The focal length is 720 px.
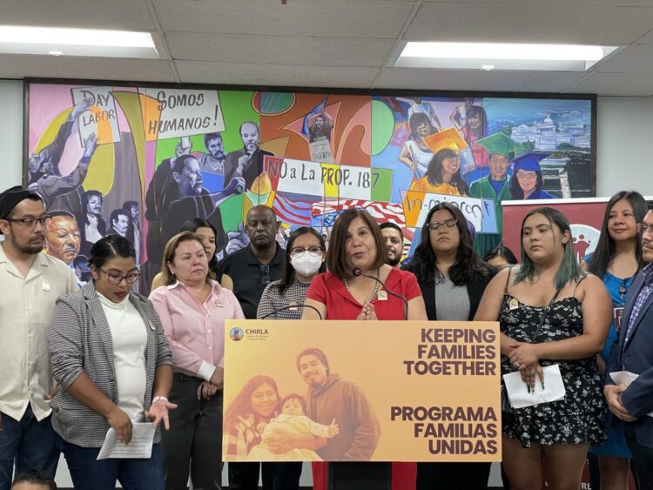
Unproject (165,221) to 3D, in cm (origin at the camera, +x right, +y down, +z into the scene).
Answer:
(-132, -19, 594)

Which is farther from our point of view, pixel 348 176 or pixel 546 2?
pixel 348 176

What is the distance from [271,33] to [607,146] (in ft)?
10.8

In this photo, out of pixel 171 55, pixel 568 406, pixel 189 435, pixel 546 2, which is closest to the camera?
pixel 568 406

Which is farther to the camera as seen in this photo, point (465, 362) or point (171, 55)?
point (171, 55)

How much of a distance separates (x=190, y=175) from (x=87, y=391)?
3.37m

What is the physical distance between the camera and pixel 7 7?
4.52 meters

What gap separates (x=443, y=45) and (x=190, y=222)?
2279mm

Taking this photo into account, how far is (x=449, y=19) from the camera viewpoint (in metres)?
4.67

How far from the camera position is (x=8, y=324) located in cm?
309

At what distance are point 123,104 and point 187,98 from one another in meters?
0.53

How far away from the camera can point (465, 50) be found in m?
5.41

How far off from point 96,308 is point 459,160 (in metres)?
3.98

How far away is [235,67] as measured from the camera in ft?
18.5

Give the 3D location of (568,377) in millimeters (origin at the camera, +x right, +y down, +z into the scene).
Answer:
(994, 545, 2979)

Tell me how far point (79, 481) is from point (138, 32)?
317cm

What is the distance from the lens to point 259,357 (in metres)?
2.25

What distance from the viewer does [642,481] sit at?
2.79m

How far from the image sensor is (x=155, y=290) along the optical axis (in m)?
3.73

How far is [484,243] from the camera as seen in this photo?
6180 millimetres

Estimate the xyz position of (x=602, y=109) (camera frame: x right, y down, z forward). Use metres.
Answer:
(2.45, -1.21, 6.44)

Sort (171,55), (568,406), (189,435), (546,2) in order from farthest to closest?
(171,55)
(546,2)
(189,435)
(568,406)

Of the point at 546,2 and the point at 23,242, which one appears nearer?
the point at 23,242
